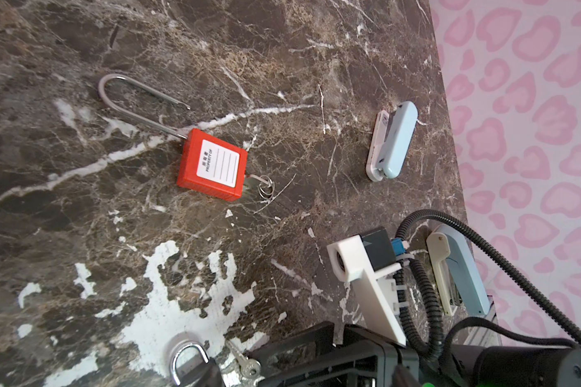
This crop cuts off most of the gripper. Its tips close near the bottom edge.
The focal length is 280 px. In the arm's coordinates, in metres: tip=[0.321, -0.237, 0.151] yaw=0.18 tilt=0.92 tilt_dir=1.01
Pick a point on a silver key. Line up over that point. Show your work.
Silver key: at (248, 364)
Spot straight below the gripper: (168, 325)
Offset right in the picture: about 0.065 m
Offset up in the picture: about -0.037 m
Picture right, in the arm's axes = (cos(yaw), sin(yaw)) = (cos(0.18), sin(0.18)) = (0.984, 0.179)
Picture up, in the arm's axes = (-sin(yaw), cos(yaw)) = (-0.179, 0.984)
Move = offset right * picture right + offset up * picture up = 0.065 * (0.984, 0.179) + (-0.037) * (-0.179, 0.984) = (0.071, -0.025) m
Target = tip + move = (0.321, -0.237) + (0.071, -0.025) = (0.392, -0.262) m
Distance to move = sqrt(0.071^2 + (-0.025)^2) = 0.075 m
Lined up already (within 0.02 m)? 0.075 >= 0.02, so no
